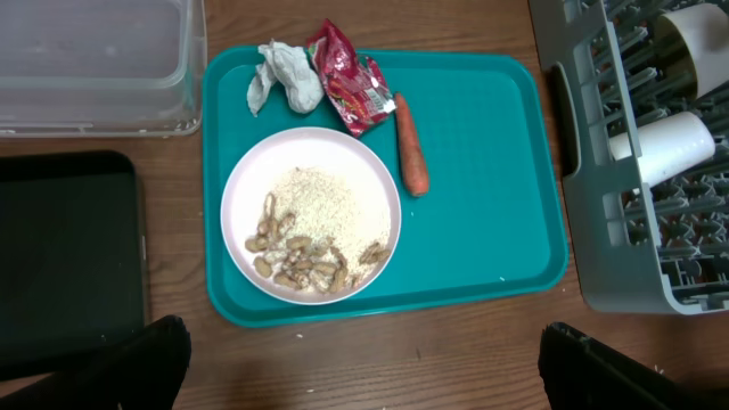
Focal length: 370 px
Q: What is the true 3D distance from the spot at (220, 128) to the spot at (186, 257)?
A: 14.1 centimetres
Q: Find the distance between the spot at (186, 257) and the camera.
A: 36.9 centimetres
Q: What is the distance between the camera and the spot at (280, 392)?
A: 36.3 centimetres
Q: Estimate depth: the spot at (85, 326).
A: 33.6 centimetres
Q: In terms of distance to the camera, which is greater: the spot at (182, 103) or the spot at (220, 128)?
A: the spot at (220, 128)
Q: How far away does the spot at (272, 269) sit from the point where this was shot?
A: 37.6 centimetres
